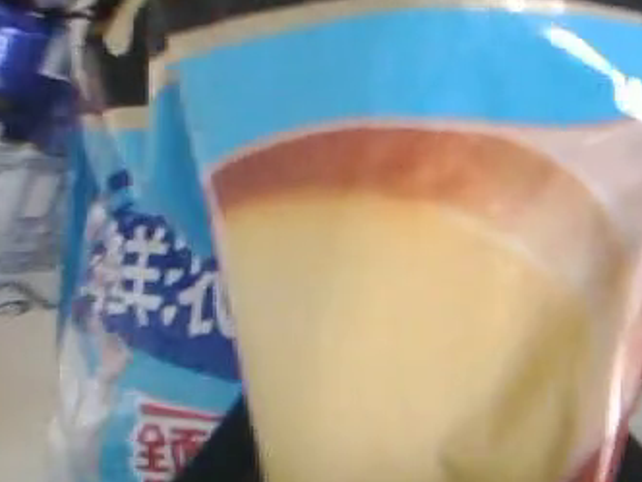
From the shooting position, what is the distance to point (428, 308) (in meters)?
0.071

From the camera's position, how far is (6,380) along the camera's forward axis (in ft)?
1.036

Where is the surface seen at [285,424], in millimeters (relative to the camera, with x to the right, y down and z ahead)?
(-3, 14, 77)

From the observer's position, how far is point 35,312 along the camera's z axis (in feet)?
0.985

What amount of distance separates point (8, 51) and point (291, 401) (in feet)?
0.512

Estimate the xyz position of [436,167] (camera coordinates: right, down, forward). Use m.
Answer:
(0.009, -0.005, 0.070)

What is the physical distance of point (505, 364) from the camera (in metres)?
0.072

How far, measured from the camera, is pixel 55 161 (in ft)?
0.762

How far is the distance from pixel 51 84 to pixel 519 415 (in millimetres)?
168

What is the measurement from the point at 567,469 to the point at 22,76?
0.171 metres

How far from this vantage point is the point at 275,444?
79 mm

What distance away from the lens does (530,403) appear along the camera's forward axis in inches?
2.84

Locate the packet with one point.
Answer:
(428, 264)

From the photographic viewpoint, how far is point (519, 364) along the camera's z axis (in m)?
0.072

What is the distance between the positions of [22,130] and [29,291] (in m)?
0.056
